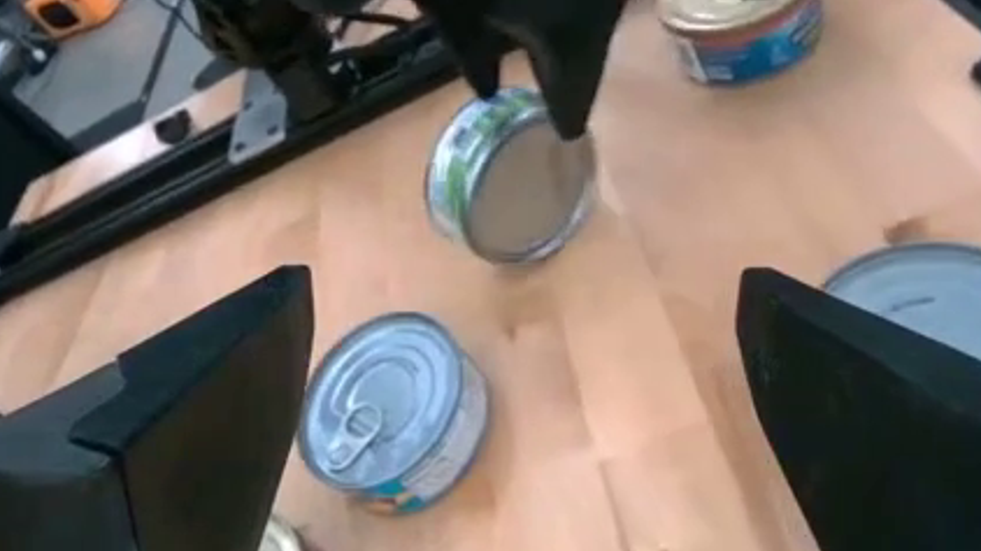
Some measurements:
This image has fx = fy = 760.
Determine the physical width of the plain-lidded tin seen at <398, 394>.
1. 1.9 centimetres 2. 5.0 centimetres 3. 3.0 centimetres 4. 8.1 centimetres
4
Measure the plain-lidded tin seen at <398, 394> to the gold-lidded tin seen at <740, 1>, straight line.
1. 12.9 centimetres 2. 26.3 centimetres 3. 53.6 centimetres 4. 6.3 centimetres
2
